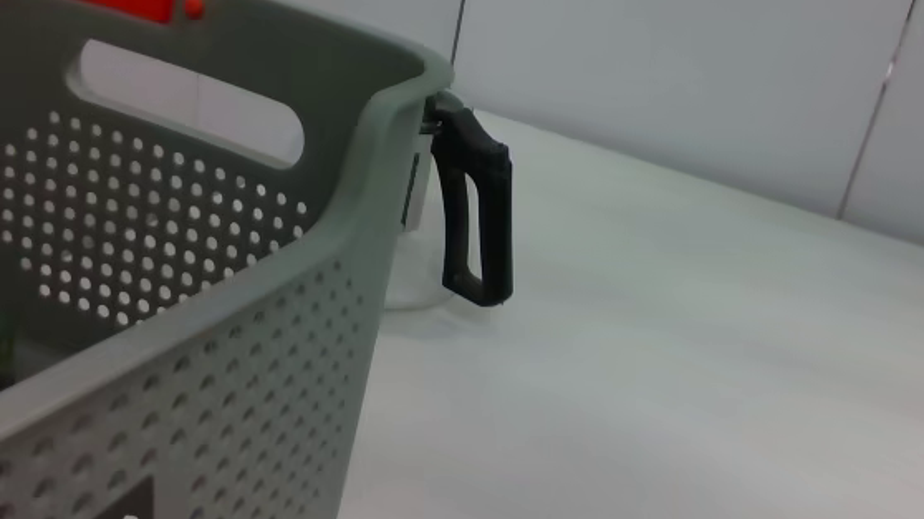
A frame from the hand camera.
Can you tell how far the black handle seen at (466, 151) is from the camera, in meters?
0.533 m
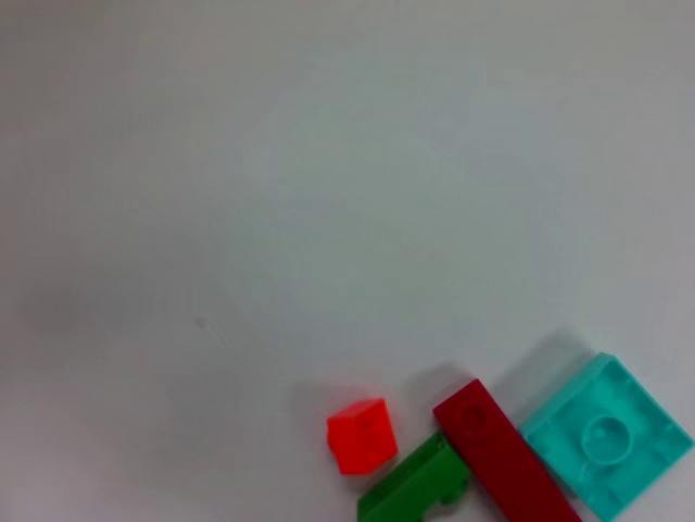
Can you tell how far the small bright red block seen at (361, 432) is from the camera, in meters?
0.175 m
